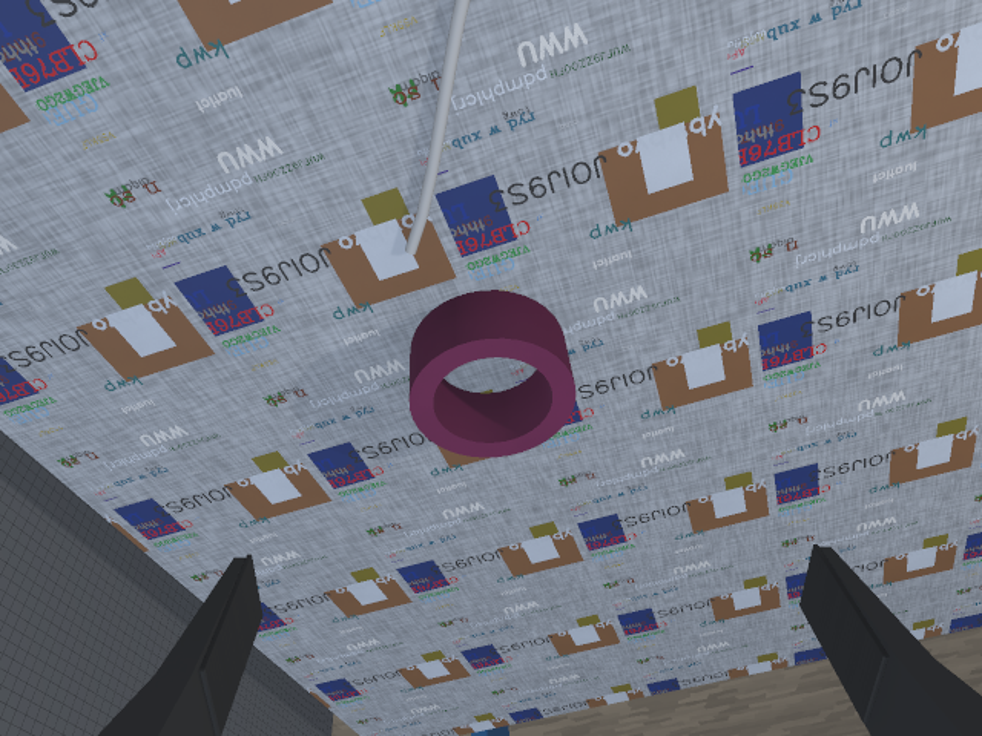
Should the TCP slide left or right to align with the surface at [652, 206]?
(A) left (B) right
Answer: B
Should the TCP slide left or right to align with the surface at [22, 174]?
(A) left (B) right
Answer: A
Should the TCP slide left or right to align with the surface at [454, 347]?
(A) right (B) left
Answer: B
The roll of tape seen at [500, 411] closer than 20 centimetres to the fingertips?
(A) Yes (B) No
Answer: B
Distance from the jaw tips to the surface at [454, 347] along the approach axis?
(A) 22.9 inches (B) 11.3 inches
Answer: B
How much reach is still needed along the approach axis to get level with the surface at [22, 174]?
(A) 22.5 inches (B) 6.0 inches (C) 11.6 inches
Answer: C
